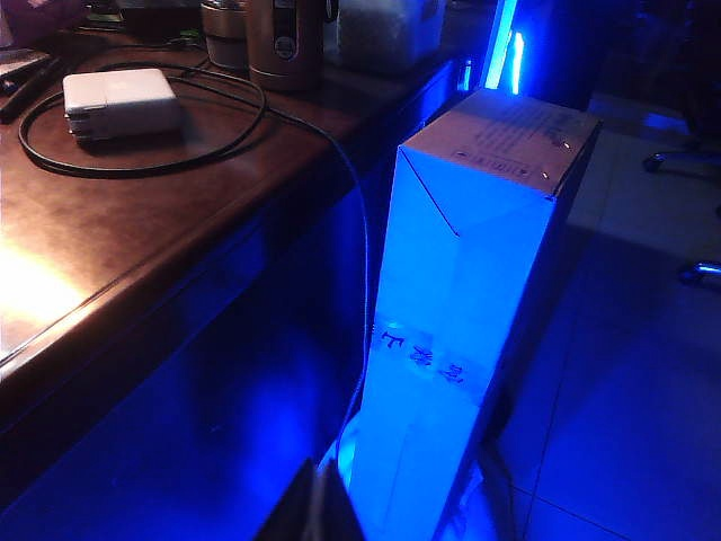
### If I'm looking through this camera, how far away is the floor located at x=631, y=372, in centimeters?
125.7 centimeters

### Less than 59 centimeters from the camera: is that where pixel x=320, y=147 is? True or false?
true

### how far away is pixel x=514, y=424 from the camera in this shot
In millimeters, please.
1111 millimeters

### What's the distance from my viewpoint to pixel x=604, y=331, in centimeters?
136.4 centimeters

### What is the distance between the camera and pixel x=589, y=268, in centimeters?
159.3 centimeters

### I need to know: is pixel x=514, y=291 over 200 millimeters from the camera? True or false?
true

